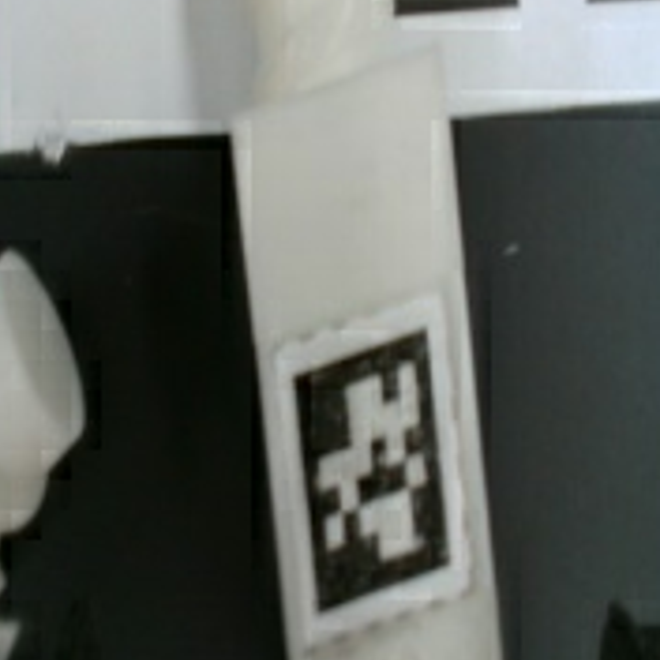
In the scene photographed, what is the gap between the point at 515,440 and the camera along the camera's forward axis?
116 mm

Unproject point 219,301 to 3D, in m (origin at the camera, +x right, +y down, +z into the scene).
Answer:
(-0.021, -0.003, 0.111)

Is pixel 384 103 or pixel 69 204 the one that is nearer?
pixel 384 103

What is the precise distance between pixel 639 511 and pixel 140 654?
98 millimetres

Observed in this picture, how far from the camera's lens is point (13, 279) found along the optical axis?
3.55 inches

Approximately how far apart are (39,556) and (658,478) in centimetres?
12.0

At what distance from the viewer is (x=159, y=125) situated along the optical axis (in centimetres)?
11.0

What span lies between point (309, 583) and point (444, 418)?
0.023 metres

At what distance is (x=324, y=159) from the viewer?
3.26 inches

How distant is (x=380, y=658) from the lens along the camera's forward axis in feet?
0.277

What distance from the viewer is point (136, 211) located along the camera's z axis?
4.33 inches

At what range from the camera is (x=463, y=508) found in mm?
85

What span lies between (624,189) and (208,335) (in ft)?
0.267

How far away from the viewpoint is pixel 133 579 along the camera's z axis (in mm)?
112

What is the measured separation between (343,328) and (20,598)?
2.83 inches

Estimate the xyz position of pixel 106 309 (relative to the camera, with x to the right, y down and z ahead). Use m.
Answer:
(-0.042, -0.002, 0.110)

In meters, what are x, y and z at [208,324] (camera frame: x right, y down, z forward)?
(-0.023, -0.001, 0.111)

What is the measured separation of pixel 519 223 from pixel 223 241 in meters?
0.057

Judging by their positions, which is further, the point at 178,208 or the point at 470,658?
the point at 178,208

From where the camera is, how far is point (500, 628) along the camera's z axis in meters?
0.117

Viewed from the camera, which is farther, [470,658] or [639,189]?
[639,189]
